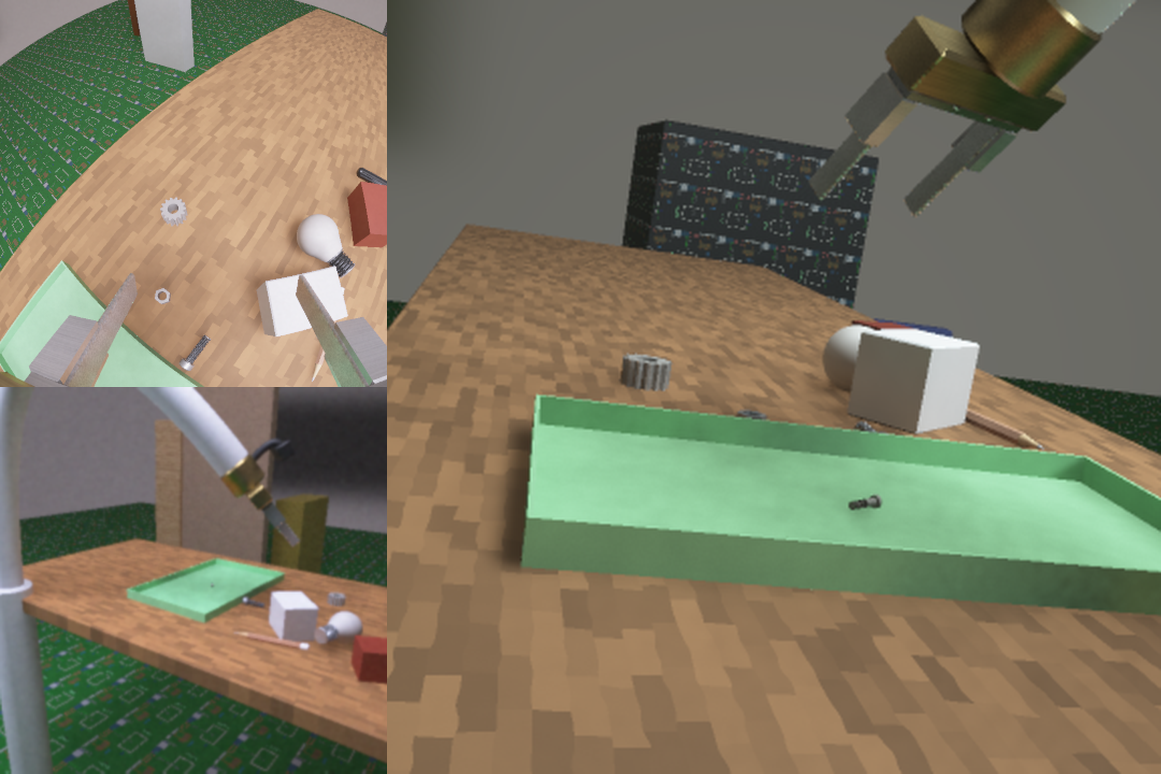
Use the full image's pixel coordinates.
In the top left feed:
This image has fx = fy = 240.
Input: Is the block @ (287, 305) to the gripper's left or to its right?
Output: right
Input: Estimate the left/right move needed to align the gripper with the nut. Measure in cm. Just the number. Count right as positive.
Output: -6.6
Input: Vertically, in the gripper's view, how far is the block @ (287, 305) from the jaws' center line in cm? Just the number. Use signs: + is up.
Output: -6.1
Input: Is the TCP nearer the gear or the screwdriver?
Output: gear
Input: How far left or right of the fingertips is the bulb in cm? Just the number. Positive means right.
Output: +11.6
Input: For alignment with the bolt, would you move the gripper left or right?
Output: left
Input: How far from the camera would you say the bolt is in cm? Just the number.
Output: 20.9
